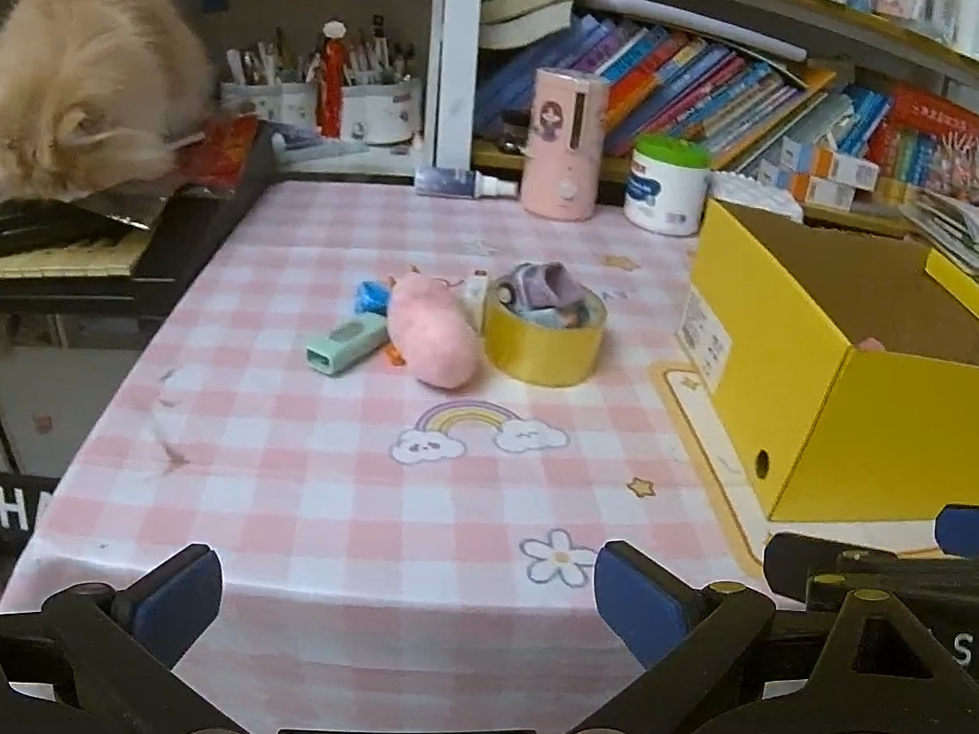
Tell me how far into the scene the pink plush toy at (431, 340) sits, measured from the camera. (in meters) 0.411 m
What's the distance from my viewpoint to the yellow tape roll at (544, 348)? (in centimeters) 43.2 cm
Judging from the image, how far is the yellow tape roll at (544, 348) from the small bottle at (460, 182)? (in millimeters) 375 mm
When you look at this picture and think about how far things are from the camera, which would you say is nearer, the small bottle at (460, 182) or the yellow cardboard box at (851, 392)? the yellow cardboard box
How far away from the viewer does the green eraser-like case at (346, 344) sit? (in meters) 0.437 m
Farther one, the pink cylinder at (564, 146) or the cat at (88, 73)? the pink cylinder
